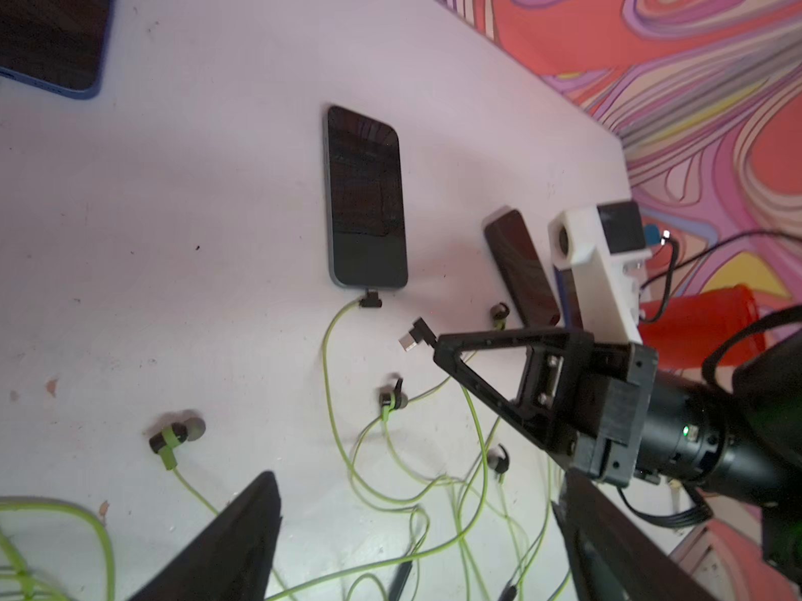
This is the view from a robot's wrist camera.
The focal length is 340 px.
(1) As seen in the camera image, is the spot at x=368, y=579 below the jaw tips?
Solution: yes
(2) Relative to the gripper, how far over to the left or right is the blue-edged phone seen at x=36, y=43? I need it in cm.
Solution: 20.2 left
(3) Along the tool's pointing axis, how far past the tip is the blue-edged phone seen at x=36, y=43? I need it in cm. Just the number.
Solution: 15.6
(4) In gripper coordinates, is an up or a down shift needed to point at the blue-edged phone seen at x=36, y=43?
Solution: up
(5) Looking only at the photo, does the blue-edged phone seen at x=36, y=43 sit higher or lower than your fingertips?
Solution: higher
